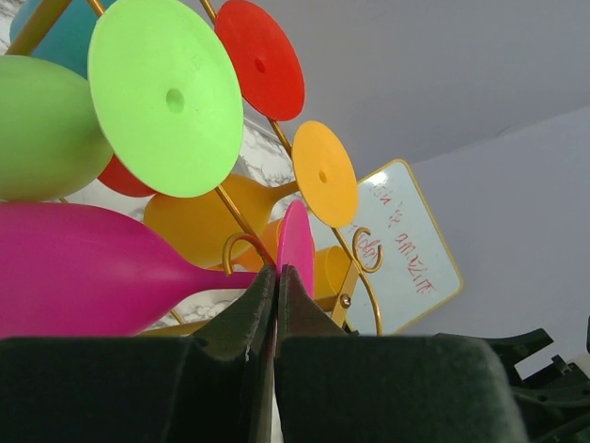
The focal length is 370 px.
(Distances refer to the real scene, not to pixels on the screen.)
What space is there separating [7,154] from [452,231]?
3.090 feet

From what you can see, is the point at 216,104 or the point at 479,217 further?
the point at 479,217

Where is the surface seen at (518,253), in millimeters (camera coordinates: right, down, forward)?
(516, 74, 840)

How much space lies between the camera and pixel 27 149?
16.8cm

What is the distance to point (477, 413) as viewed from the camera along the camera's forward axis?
2.9cm

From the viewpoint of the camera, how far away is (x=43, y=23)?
198 millimetres

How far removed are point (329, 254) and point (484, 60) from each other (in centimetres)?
43.8

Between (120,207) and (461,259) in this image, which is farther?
(461,259)

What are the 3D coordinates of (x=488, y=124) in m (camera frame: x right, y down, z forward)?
(0.448, -0.224, 0.847)

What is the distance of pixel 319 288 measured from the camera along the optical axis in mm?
553

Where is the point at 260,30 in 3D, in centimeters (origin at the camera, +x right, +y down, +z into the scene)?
(-2.1, -11.8, 22.8)

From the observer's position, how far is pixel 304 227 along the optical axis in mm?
182

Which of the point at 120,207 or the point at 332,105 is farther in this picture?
the point at 332,105

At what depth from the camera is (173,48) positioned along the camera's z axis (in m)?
0.153

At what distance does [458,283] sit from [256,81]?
0.774 m

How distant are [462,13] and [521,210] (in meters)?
0.505

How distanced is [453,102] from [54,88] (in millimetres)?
755

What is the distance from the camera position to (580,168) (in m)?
0.793

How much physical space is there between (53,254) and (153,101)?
0.225ft

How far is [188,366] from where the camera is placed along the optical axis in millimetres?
37

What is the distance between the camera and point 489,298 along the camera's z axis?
2.804 feet

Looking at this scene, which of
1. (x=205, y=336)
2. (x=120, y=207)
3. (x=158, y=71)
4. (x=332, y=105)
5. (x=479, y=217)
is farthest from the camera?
(x=479, y=217)

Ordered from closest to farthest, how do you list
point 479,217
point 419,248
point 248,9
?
point 248,9
point 419,248
point 479,217
